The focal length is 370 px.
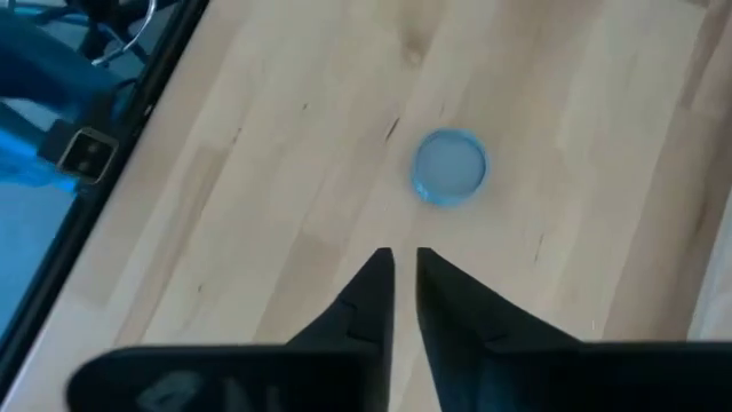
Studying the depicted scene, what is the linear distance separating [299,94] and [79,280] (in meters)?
0.279

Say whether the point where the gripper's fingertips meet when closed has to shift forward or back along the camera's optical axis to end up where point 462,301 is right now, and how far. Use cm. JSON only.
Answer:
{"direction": "back", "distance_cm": 3.7}

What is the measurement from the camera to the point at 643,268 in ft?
1.073

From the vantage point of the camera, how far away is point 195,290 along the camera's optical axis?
1.132 ft

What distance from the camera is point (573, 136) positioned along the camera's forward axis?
348 millimetres

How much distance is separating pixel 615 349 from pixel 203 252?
0.363 metres

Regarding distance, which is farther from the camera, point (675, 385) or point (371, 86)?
point (371, 86)

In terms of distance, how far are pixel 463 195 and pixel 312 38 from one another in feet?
0.717

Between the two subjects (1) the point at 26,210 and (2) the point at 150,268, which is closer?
(2) the point at 150,268

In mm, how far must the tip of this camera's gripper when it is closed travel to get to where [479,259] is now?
247

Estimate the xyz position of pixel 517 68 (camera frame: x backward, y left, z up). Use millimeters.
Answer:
(-361, -150, 133)

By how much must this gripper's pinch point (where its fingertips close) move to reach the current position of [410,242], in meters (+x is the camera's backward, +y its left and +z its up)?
(-0.232, -0.031, -0.017)

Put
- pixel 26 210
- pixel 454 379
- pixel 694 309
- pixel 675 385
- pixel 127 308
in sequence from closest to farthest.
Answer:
pixel 675 385, pixel 454 379, pixel 694 309, pixel 127 308, pixel 26 210

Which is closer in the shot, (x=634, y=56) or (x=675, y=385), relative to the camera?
(x=675, y=385)

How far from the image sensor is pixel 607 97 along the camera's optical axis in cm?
35.2

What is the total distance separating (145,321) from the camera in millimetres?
343

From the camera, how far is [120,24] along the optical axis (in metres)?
1.165

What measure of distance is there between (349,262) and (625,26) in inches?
14.01

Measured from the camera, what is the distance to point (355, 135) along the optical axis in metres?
0.359

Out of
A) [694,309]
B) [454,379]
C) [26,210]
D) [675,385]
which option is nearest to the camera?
[675,385]

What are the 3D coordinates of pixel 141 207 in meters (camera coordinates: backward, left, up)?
(-0.360, 0.219, -0.004)

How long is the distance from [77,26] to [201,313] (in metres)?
1.367

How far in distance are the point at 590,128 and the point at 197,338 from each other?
417 mm

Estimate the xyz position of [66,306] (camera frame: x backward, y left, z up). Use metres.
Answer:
(-0.350, 0.285, -0.098)

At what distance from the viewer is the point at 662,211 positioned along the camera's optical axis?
33.3cm

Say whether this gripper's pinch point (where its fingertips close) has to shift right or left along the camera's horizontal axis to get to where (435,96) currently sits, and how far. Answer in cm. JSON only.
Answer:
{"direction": "right", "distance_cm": 5.8}

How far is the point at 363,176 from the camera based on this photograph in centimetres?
35.3
